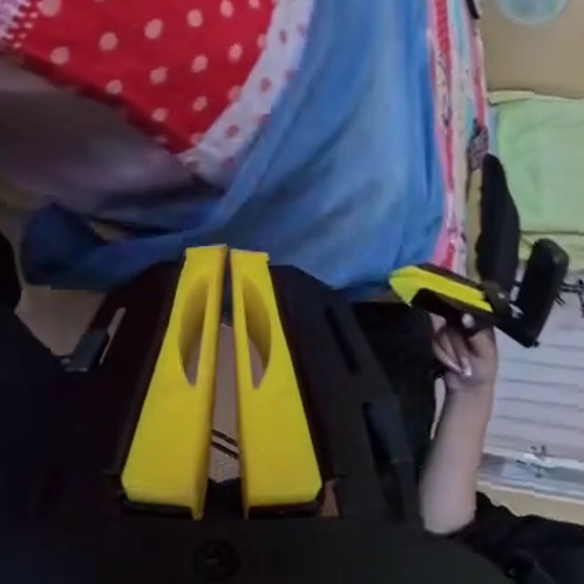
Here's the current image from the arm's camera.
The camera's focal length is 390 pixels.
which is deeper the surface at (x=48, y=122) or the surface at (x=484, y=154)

the surface at (x=484, y=154)

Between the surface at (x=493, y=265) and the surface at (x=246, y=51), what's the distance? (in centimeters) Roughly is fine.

86 centimetres

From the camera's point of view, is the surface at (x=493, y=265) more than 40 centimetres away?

yes

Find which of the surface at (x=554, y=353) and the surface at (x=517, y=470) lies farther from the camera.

the surface at (x=554, y=353)

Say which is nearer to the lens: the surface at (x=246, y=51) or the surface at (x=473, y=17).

the surface at (x=246, y=51)

